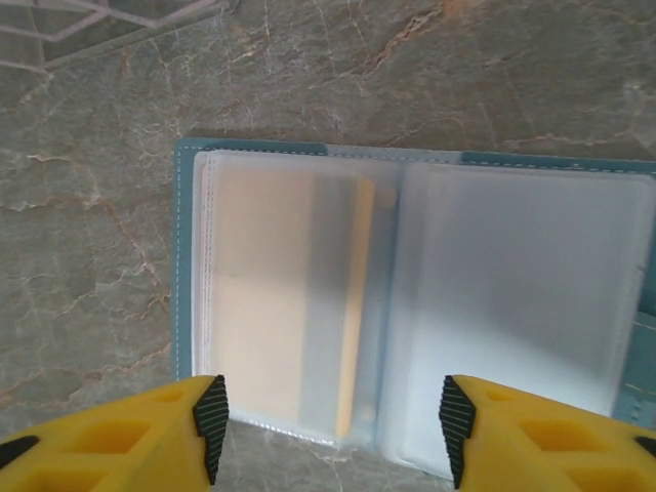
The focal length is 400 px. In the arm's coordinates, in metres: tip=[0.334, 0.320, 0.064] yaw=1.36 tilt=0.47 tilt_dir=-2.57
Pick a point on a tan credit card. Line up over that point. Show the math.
Tan credit card: at (277, 297)
Going straight down, the gripper lands at: (371, 341)
Gap right in the picture ≈ -0.032 m
Gap up in the picture ≈ 0.013 m
Picture right, in the arm's axes = (cos(yaw), sin(yaw)) = (cos(1.36), sin(1.36)) = (0.209, 0.978)
Picture up, in the arm's axes = (-sin(yaw), cos(yaw)) = (-0.978, 0.209)
Move = gap right · picture right + gap up · picture up = -0.032 · (0.209, 0.978) + 0.013 · (-0.978, 0.209) = (-0.019, -0.029) m
New position = tip + move = (0.334, 0.320) + (-0.019, -0.029) = (0.315, 0.291) m
Length of the move = √((-0.019)² + (-0.029)²) = 0.035 m
Already lined up (within 0.02 m)? 0.035 ≥ 0.02, so no
